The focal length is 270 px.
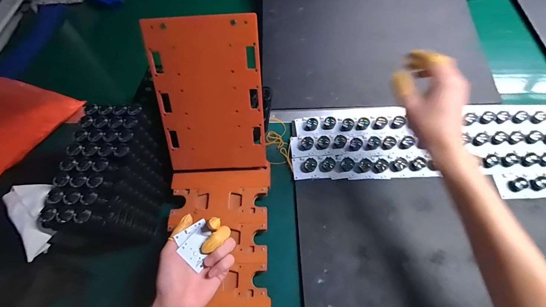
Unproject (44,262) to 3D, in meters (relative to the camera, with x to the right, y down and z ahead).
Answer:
(-0.349, 0.167, 0.416)

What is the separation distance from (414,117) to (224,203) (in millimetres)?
306

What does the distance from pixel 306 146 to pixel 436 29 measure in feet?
1.327

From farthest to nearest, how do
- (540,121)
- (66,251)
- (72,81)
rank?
(72,81)
(540,121)
(66,251)

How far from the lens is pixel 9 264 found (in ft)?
1.357

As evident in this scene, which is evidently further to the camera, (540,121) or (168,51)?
(540,121)

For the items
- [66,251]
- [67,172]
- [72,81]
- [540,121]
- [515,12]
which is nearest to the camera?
[67,172]

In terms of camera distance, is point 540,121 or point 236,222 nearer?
point 236,222

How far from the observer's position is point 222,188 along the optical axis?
46.0cm

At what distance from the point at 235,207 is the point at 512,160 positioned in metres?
0.488

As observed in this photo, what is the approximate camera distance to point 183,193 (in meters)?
0.462

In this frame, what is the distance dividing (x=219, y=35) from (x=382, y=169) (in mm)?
350

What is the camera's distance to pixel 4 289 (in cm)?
40.1

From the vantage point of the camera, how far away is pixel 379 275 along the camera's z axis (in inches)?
16.33

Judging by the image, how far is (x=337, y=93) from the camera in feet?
1.878

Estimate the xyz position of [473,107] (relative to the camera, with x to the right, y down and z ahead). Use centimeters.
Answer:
(38.8, -9.0, 52.8)

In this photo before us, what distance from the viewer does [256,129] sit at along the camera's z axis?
0.440 m

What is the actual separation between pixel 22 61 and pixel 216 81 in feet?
2.048

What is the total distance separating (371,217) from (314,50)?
0.386 metres

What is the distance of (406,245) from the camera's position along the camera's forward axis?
17.04 inches

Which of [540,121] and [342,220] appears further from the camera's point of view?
[540,121]

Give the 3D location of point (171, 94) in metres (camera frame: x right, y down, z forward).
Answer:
(-0.155, -0.090, 0.413)

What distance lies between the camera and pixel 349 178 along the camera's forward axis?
1.600ft
